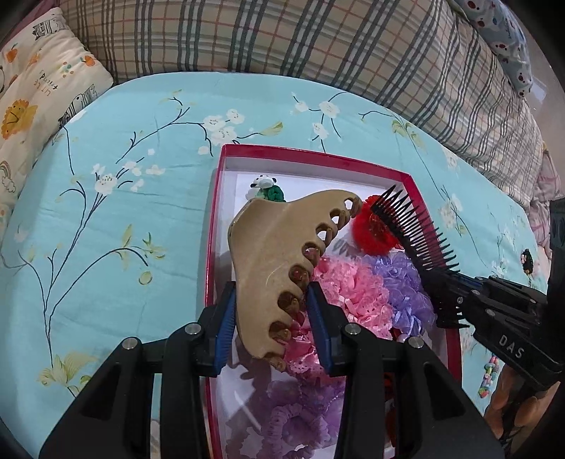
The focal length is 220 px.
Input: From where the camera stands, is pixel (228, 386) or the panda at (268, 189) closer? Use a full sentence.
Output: Of pixel (228, 386) and the panda at (268, 189), the camera is closer to pixel (228, 386).
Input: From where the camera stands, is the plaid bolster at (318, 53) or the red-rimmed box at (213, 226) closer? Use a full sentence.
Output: Of the plaid bolster at (318, 53) and the red-rimmed box at (213, 226), the camera is closer to the red-rimmed box.
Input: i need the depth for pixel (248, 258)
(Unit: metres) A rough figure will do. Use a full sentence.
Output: Pixel (248, 258) is at a depth of 0.11 m.
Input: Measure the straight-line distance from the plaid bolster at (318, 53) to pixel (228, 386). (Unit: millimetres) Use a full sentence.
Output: The plaid bolster at (318, 53) and pixel (228, 386) sit about 374 mm from each other.
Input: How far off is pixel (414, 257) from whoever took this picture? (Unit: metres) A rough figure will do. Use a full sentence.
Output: Relative to the camera, pixel (414, 257) sits at a depth of 0.15 m.
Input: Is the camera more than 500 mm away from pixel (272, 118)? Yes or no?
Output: No.
